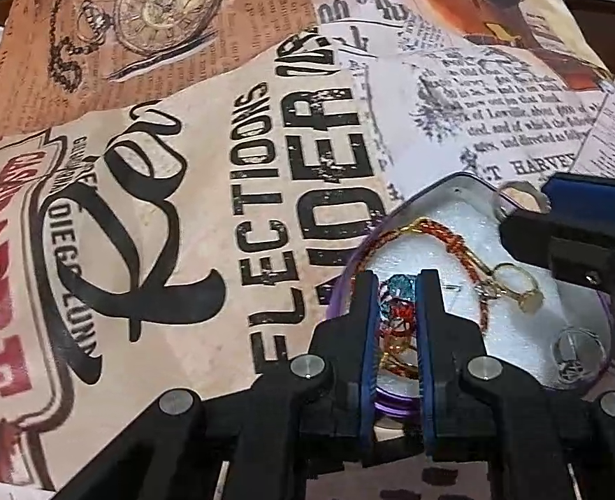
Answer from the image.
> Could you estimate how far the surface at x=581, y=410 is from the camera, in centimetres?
~6.5 cm
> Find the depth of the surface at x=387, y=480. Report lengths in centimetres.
~12.8 cm
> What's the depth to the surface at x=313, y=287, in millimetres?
~170 mm
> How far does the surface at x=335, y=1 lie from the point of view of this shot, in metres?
~0.363 m
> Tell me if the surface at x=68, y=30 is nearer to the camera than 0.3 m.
no
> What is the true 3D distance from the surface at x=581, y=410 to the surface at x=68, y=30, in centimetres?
~51.2 cm
